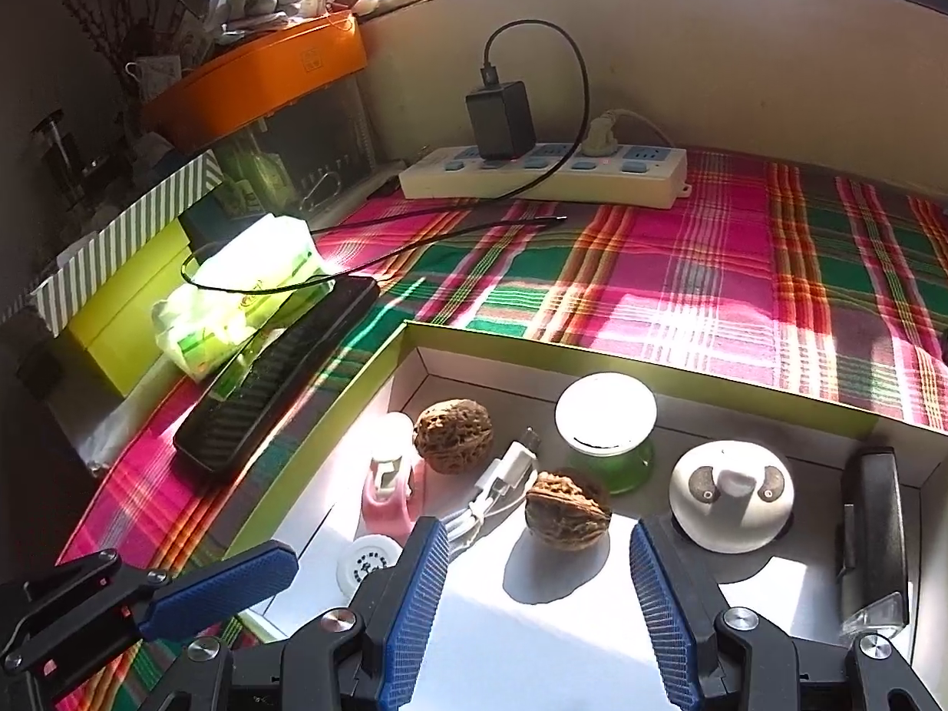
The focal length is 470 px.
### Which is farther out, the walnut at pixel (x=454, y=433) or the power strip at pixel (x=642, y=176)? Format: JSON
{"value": "power strip"}

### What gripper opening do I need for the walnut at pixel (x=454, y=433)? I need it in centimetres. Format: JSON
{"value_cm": 3.0}

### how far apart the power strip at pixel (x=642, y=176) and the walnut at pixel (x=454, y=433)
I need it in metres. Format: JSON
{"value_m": 0.244}

